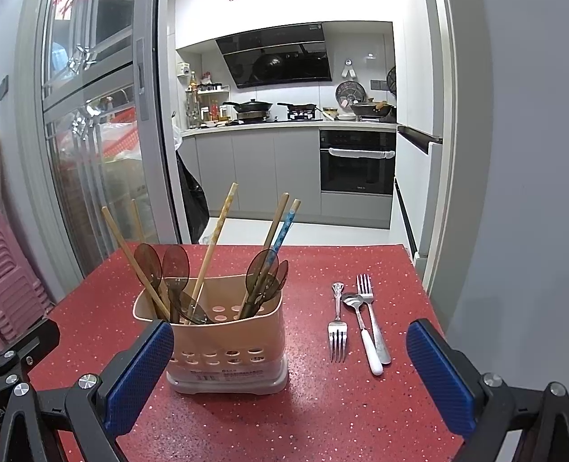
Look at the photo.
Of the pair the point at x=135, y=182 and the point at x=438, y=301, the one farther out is the point at x=135, y=182.
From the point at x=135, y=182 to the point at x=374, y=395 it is 881 mm.
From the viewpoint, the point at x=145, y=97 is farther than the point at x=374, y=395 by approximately 281 mm.
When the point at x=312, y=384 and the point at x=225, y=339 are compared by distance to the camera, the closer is the point at x=225, y=339.
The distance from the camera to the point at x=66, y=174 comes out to 828 mm.
